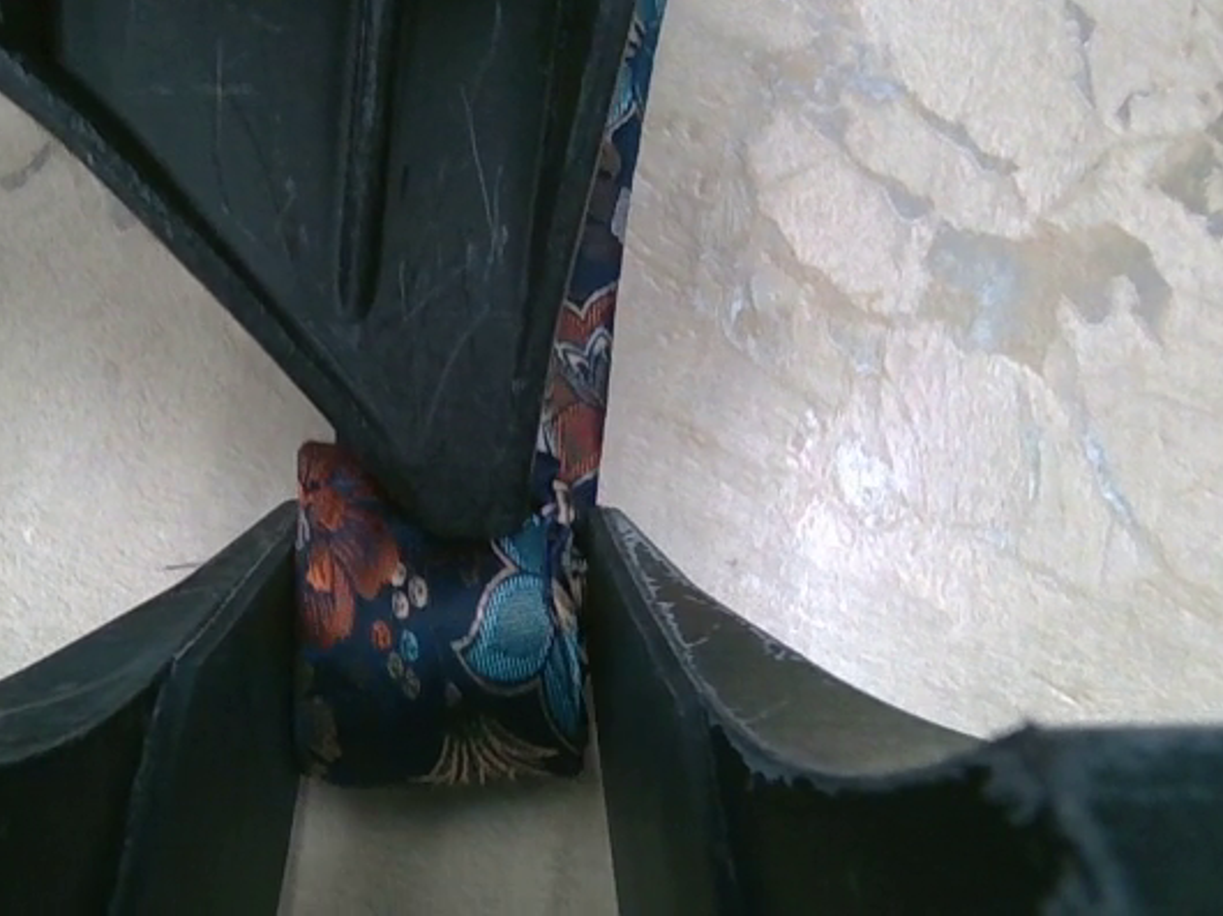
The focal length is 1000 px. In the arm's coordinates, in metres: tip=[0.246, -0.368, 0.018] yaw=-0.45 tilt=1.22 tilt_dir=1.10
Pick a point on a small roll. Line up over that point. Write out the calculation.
Small roll: at (434, 700)
Where the gripper would land: (453, 530)
Error right in the picture ≈ -0.002 m
Error up in the picture ≈ -0.025 m
Picture right, in the arm's axes = (cos(yaw), sin(yaw)) = (cos(-0.45), sin(-0.45)) = (0.900, -0.435)
Picture up, in the arm's axes = (-sin(yaw), cos(yaw)) = (0.435, 0.900)
Move = error right · picture right + error up · picture up = -0.002 · (0.900, -0.435) + (-0.025) · (0.435, 0.900) = (-0.013, -0.022) m
Target = tip + move = (0.246, -0.368) + (-0.013, -0.022) = (0.233, -0.390) m
Length of the move = √((-0.013)² + (-0.022)²) = 0.026 m
Lined up before the move (within 0.02 m)? 0.026 ≥ 0.02, so no
